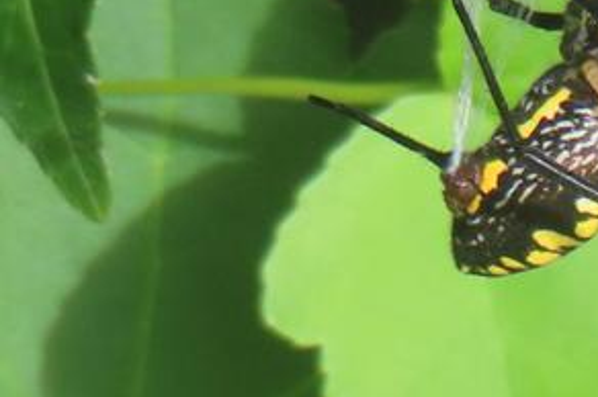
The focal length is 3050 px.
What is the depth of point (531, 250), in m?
0.22
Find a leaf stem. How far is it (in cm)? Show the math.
Location: (261, 89)
Edges: (97, 84), (416, 89)
Apparent span = √((416 - 97)² + (89 - 84)²) = 319 px
True span ≈ 2.5 cm
Depth = focal length × true span / apparent span = 3050 × 2.5 / 319 = 23.9 cm
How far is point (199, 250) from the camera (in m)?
0.24
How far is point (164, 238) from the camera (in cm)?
23.9
